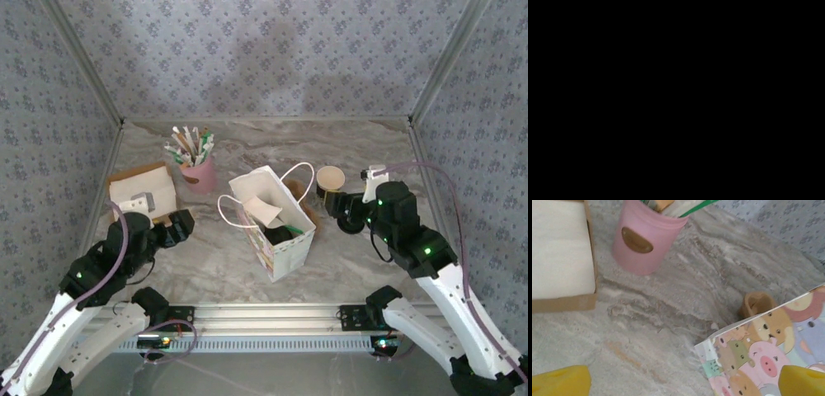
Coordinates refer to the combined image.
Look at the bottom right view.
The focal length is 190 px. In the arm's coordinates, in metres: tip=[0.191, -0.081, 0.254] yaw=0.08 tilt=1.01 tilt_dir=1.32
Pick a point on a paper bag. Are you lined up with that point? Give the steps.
Paper bag: at (758, 353)
Where the gripper would land, going straight down: (610, 395)
Offset right in the picture ≈ 0.157 m
Offset up in the picture ≈ 0.049 m
Picture right, in the arm's axes = (cos(yaw), sin(yaw)) = (cos(0.08), sin(0.08)) = (0.997, 0.080)
Picture up, in the arm's axes = (-sin(yaw), cos(yaw)) = (-0.080, 0.997)
Move = offset right · picture right + offset up · picture up = 0.157 · (0.997, 0.080) + 0.049 · (-0.080, 0.997) = (0.153, 0.061) m
New position = tip + move = (0.191, -0.081) + (0.153, 0.061) = (0.344, -0.020) m
Distance to move = √(0.153² + 0.061²) = 0.165 m
Lined up (within 0.02 m)? 0.165 ≥ 0.02, so no
